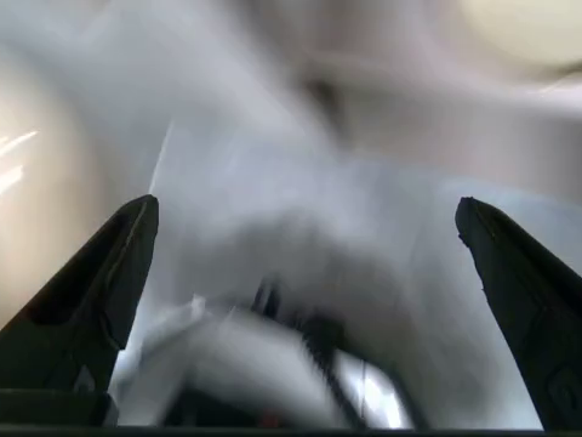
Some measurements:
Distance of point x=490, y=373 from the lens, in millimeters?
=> 610 mm
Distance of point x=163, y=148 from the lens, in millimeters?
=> 843 mm
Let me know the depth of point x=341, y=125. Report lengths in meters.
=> 0.570 m
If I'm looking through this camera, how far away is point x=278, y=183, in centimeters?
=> 75.0 cm
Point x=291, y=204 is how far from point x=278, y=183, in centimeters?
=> 4.8 cm
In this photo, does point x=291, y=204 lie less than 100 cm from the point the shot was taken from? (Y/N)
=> Y
